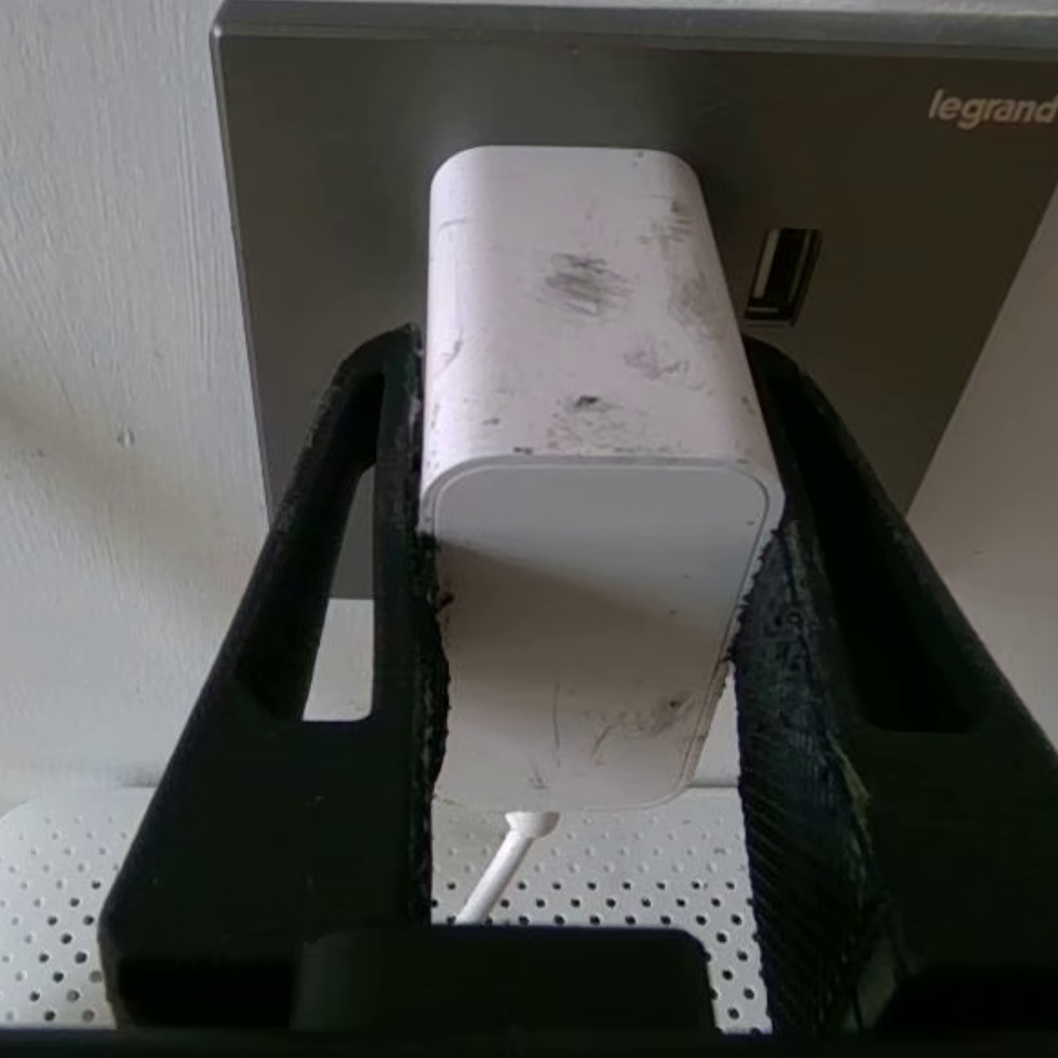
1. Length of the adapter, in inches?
approximately 2.8in
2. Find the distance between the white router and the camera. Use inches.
approximately 8.0in
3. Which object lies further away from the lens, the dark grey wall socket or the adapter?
the dark grey wall socket
